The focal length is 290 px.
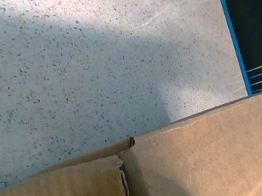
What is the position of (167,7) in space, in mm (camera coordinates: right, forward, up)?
(61, 496, 152)

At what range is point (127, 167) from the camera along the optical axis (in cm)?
8.9

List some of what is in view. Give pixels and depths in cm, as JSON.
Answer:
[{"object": "paper box", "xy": [217, 147], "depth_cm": 13.0}]

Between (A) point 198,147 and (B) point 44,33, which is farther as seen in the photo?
(B) point 44,33

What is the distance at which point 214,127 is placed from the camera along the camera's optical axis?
0.137m

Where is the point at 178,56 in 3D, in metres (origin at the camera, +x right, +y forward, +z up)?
(0.076, 0.473, 0.066)

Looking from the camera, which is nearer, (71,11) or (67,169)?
(67,169)

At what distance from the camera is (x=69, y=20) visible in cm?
30.9

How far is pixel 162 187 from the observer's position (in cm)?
9.3

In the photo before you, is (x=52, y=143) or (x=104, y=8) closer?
(x=52, y=143)

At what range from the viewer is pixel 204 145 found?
0.123 metres

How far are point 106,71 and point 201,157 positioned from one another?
0.227 meters

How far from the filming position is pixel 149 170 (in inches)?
3.62

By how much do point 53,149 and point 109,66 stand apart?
127mm

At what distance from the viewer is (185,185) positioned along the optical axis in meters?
0.101

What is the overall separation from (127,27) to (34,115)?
0.192m

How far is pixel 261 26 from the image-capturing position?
2.414 feet
